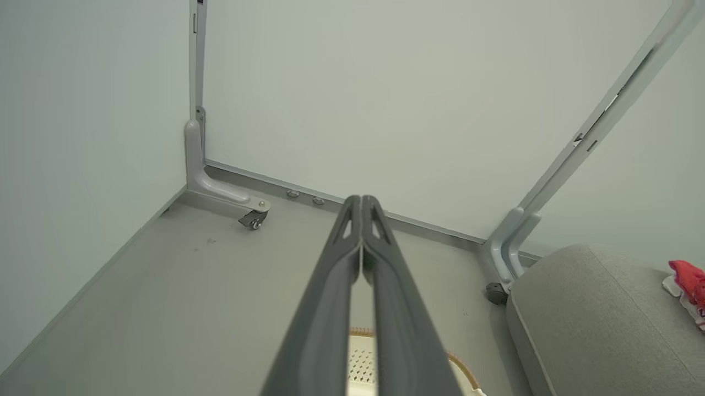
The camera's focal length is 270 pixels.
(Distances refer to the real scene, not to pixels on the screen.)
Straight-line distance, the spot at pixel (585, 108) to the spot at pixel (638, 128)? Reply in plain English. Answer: Estimated: 6.5 in.
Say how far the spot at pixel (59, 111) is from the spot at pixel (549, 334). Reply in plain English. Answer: About 33.4 in.
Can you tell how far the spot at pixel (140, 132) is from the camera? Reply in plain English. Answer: I'd say 17.1 in.
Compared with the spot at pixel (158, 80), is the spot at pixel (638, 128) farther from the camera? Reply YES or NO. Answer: YES
